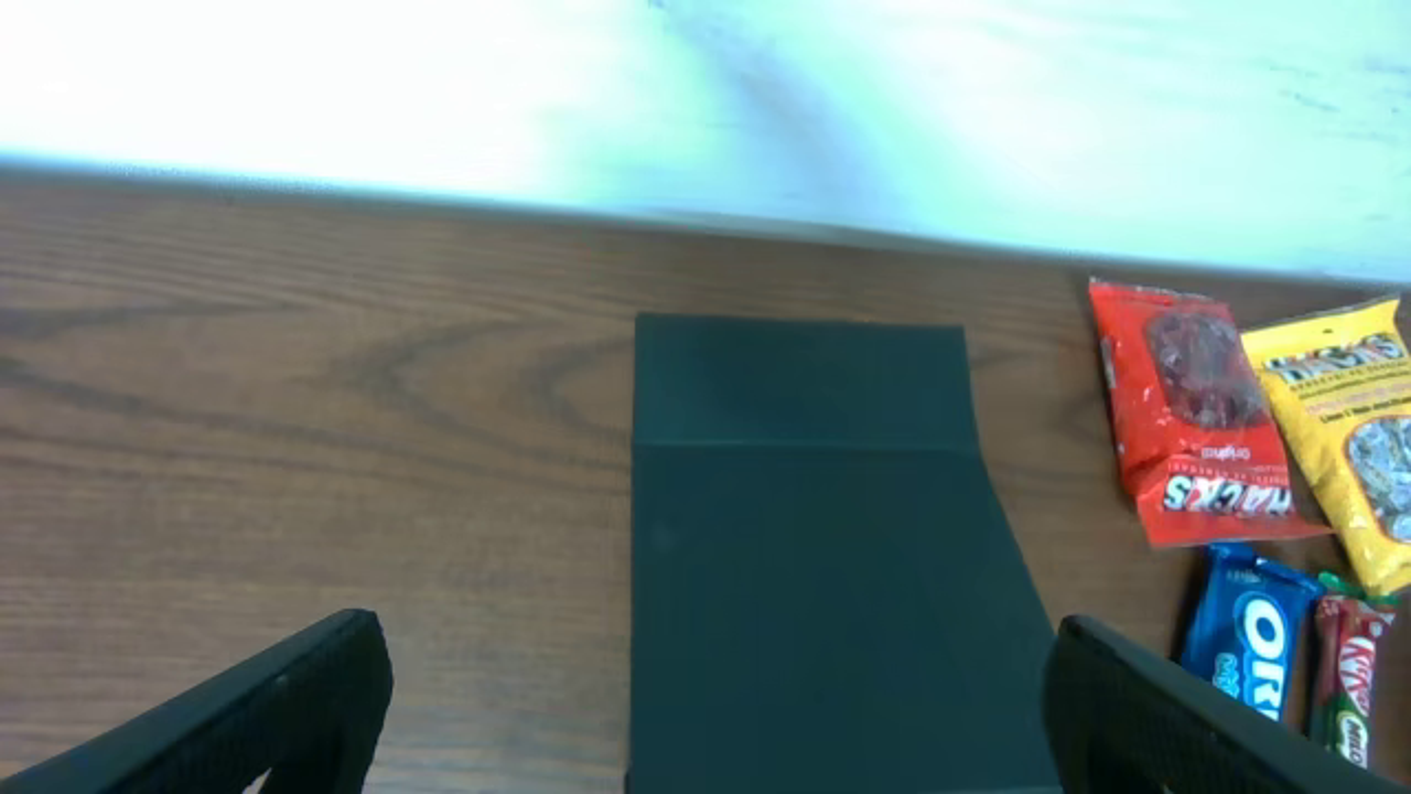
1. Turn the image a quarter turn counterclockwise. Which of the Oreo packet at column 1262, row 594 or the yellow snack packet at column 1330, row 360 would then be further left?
the yellow snack packet
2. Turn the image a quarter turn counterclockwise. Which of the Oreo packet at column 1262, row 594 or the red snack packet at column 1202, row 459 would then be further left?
the red snack packet
